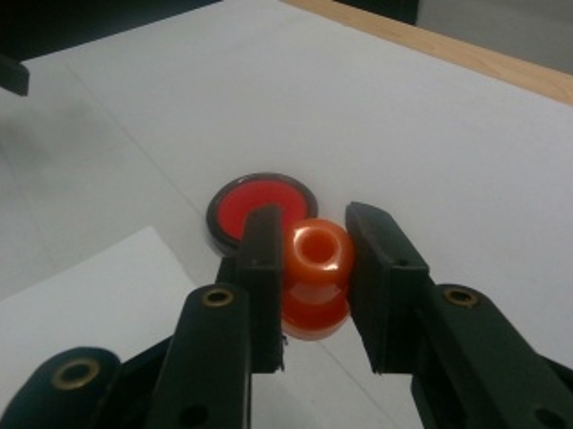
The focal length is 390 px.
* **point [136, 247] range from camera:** 0.24 m.
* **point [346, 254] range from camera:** 0.09 m.
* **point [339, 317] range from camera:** 0.10 m.
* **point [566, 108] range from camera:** 0.32 m.
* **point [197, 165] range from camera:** 0.30 m.
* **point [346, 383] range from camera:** 0.18 m.
